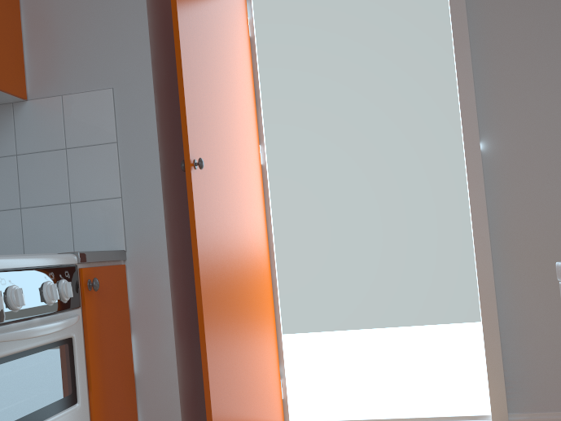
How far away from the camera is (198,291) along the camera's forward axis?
7.64ft

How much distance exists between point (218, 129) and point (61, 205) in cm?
64

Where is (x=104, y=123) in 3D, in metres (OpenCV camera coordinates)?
(-0.60, -0.29, 2.42)

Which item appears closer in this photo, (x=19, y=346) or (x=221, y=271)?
(x=19, y=346)

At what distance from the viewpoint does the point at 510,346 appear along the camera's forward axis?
3.06m

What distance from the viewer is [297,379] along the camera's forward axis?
419 inches

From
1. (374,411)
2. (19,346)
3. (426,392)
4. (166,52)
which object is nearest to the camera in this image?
(19,346)

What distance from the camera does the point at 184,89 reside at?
2.37m

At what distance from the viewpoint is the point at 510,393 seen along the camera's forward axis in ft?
10.0

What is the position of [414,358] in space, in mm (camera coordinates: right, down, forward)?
(2130, 2373, 11650)

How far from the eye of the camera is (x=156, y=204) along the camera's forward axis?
238cm

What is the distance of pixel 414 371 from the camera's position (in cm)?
1050

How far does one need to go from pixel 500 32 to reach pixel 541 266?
1.00 m

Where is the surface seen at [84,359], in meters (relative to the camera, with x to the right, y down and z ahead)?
(-0.55, 0.42, 1.99)

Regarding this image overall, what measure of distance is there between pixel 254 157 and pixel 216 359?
40.1 inches

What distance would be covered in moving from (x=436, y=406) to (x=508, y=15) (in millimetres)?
5986

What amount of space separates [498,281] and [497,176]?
0.44 metres

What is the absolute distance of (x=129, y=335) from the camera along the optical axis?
235 centimetres

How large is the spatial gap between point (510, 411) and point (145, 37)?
210 centimetres

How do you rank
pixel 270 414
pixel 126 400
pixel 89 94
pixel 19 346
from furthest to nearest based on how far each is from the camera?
pixel 270 414 > pixel 89 94 > pixel 126 400 > pixel 19 346

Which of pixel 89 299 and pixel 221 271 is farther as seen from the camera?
pixel 221 271

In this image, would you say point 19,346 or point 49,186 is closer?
point 19,346

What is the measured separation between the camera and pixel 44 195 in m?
2.44
